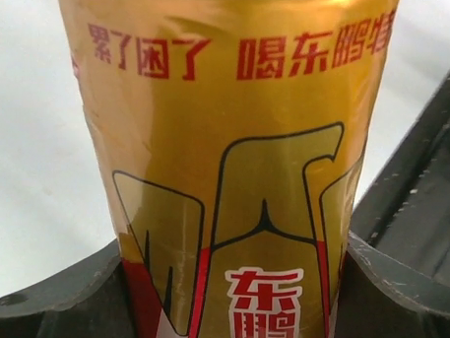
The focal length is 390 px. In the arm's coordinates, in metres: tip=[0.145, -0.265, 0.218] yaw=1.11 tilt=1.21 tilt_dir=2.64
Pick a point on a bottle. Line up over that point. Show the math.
Bottle: pixel (227, 60)
Where the gripper would land: (240, 226)
Offset right in the image ≈ -0.009 m
Offset up in the image ≈ 0.007 m
Image right, in the arm's axes = (cos(yaw), sin(yaw)) = (cos(1.11), sin(1.11)) = (0.445, 0.896)
Image up, in the arm's axes = (-sin(yaw), cos(yaw)) = (-0.896, 0.445)
Move = offset right × image right + offset up × image up = -0.009 × (0.445, 0.896) + 0.007 × (-0.896, 0.445) = (-0.010, -0.005) m
New position = tip + move = (0.145, -0.265) + (-0.010, -0.005) = (0.135, -0.270) m
Distance to move = √((-0.010)² + (-0.005)²) = 0.011 m
Lined up before moving (within 0.02 m)? 0.011 < 0.02, so yes
